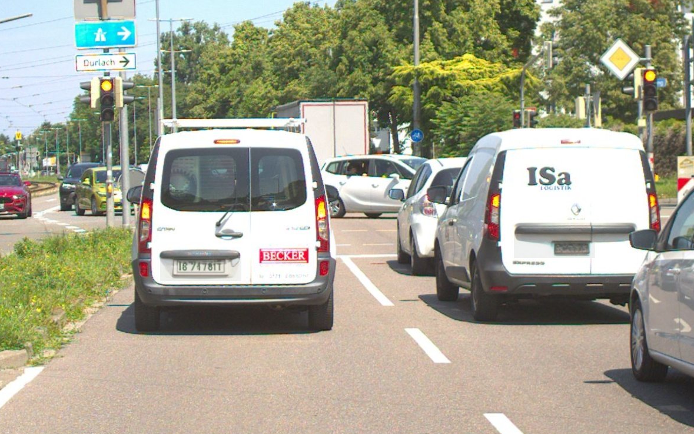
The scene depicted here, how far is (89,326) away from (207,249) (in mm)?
1674

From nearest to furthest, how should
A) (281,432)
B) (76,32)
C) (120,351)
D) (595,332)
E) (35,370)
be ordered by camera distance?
(281,432) < (35,370) < (120,351) < (595,332) < (76,32)

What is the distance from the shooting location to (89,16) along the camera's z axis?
38759 mm

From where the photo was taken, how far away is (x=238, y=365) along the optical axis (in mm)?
14958

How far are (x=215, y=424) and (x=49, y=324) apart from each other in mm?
4253

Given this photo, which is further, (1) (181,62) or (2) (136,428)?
(1) (181,62)

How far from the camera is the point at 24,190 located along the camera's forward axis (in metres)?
59.5

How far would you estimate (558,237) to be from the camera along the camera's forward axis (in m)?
18.1

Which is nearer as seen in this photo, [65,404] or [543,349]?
[65,404]

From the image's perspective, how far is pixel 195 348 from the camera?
16097mm

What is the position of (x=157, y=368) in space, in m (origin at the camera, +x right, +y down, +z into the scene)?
(-1.37, 1.10, 14.59)

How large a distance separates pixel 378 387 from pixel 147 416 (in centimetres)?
198

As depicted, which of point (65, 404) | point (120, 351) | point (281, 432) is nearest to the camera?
point (281, 432)

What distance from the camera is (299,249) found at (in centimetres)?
1719

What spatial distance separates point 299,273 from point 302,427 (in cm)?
585

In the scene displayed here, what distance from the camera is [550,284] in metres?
18.1

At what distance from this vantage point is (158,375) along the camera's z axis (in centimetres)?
1417

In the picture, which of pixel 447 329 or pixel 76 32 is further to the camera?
pixel 76 32

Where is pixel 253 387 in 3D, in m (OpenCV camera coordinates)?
(-0.62, 1.13, 13.42)

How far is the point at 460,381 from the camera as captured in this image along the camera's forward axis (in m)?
13.8

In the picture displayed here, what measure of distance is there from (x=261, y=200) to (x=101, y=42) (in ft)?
73.0

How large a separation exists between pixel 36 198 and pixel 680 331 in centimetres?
4810

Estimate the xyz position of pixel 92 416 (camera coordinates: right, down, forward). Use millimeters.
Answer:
(-1514, 1180, 11979)
